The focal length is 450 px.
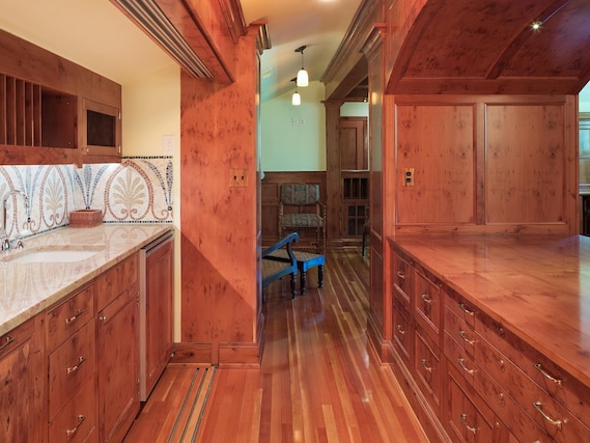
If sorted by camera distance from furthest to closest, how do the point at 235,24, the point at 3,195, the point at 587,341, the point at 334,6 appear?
the point at 334,6
the point at 235,24
the point at 3,195
the point at 587,341

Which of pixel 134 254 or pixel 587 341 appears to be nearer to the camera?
pixel 587 341

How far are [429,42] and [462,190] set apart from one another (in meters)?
1.03

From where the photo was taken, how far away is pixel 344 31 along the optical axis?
4.46m

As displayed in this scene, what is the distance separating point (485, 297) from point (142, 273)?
5.65 ft

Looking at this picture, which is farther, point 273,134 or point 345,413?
point 273,134

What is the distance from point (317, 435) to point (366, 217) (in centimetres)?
554

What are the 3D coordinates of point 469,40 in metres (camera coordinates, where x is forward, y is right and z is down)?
(2.53, 0.97, -1.00)

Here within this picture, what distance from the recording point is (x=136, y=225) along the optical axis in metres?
3.03

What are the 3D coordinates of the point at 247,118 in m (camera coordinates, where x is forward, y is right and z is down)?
(3.01, -0.32, -0.68)

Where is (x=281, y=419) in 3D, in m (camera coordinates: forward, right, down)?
(2.40, -0.07, 1.05)

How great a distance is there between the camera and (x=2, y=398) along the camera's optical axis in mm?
1157

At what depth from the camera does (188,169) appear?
303 centimetres

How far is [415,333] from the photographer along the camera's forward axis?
2463mm

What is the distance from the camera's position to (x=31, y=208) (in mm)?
2490

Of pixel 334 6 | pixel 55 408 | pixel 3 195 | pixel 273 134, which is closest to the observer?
pixel 55 408

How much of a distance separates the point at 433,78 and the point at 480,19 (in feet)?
1.82

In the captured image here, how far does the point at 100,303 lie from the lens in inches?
73.3

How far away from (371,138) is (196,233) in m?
1.52

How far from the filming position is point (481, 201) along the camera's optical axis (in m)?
3.05

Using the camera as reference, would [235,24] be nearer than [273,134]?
Yes

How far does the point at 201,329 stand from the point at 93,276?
1.44 metres

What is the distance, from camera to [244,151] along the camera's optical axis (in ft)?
9.89
